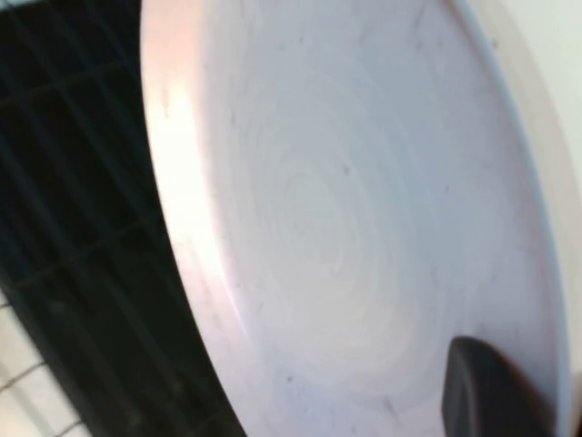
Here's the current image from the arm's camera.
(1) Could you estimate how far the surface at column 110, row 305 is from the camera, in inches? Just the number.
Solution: 16.5
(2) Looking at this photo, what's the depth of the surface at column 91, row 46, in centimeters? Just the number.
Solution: 46.5
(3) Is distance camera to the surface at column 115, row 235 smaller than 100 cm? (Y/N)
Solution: Y
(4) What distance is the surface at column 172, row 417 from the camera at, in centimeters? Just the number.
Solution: 41.4
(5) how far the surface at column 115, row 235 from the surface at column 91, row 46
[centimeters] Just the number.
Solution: 16.4
